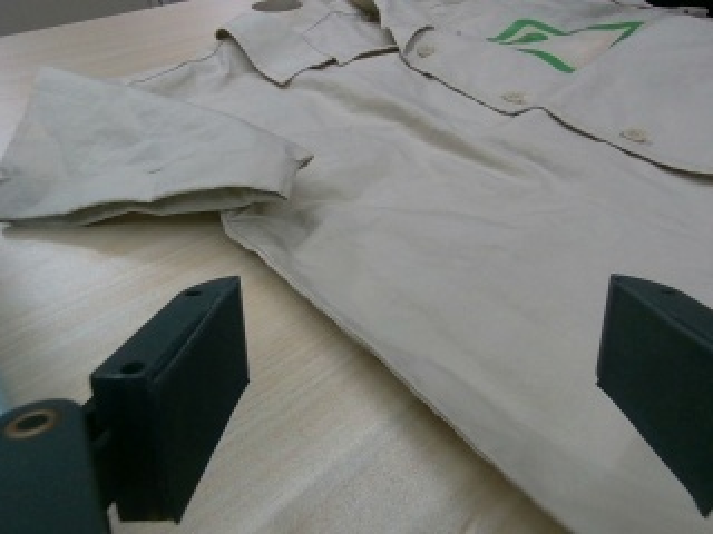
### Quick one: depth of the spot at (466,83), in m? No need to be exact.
Approximately 0.30m

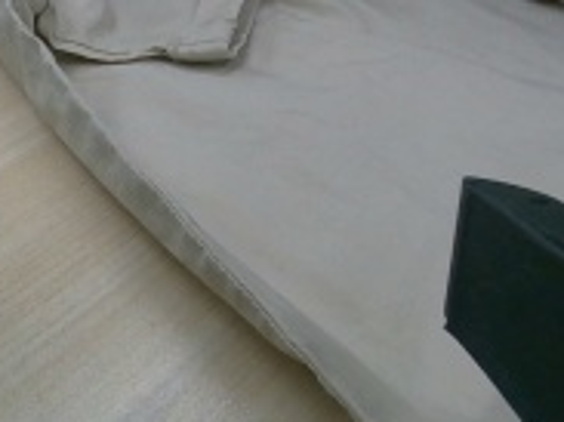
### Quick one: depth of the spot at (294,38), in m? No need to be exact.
Approximately 0.23m

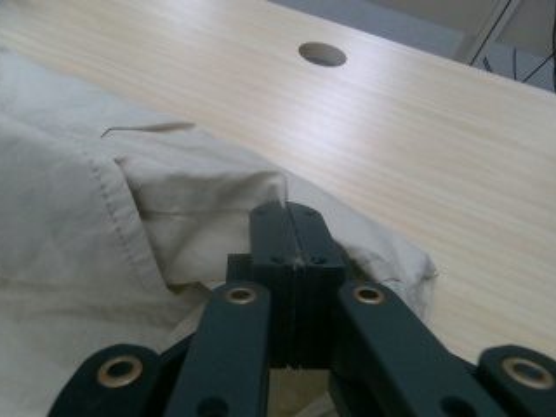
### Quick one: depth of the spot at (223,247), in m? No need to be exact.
Approximately 0.15m

